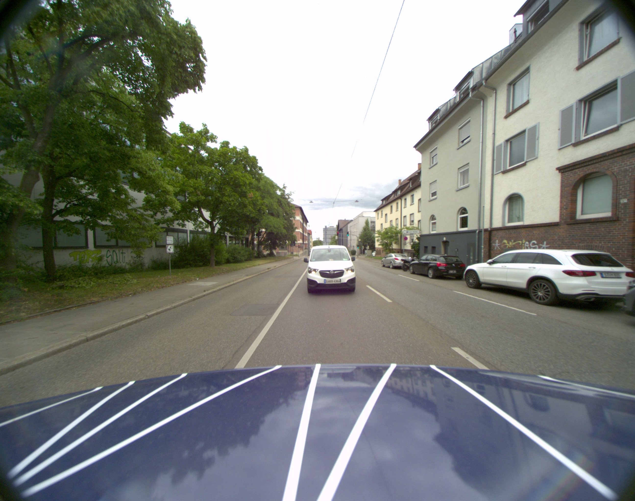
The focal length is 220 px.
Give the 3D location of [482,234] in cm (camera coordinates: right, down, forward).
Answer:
(1060, -119, 1441)

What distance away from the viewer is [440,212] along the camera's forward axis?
1956cm

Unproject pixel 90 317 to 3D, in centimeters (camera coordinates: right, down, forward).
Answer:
(-563, 160, 550)

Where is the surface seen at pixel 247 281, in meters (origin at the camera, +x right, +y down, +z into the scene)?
(-4.07, 1.64, 12.77)

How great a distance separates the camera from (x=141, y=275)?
1261cm

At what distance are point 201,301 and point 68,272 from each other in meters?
6.39

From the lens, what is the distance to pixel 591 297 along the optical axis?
18.3ft

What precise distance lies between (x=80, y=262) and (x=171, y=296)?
7906mm

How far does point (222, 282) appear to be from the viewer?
38.3 feet

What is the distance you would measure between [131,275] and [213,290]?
7.75m

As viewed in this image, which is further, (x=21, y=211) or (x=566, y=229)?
(x=566, y=229)

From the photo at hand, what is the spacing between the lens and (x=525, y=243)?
1138cm

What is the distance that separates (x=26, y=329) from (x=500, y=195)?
19321 millimetres

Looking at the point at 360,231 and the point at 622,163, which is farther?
the point at 360,231

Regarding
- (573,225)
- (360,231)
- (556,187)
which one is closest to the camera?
(573,225)

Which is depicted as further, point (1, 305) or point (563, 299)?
point (563, 299)

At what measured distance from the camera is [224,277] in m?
13.5

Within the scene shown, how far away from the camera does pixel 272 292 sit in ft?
30.6

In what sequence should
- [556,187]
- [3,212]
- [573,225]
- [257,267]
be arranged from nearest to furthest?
[3,212], [573,225], [556,187], [257,267]

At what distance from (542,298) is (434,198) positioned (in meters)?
16.3

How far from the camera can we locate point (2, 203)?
4529 mm

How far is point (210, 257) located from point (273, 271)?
5.10 meters

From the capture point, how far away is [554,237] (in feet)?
32.8
